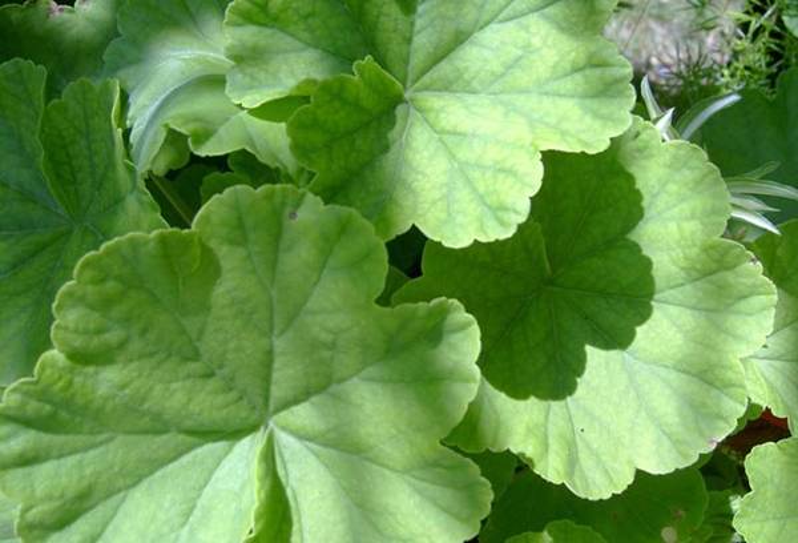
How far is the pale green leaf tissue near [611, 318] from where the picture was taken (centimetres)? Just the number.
34.2
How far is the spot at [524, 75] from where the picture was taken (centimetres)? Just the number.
32.9
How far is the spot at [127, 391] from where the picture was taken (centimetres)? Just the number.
31.2
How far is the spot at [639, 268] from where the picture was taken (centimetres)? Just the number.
34.3
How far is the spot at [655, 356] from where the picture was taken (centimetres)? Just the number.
34.0
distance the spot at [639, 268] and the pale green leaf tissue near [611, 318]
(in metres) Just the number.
0.013
